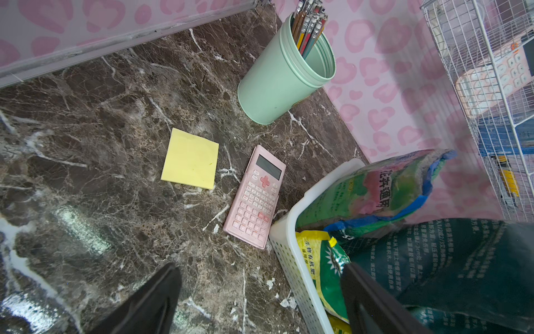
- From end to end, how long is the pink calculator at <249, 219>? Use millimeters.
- My estimate is 158 millimeters.
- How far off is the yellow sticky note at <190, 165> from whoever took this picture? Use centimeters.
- Roughly 28.7 centimeters from the viewpoint.
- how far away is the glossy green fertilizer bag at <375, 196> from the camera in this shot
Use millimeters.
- It's 227 millimeters away.
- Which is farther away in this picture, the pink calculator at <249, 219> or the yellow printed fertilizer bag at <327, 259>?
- The pink calculator is deeper.
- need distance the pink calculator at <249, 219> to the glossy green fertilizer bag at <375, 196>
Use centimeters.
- 18.7 centimeters or so.
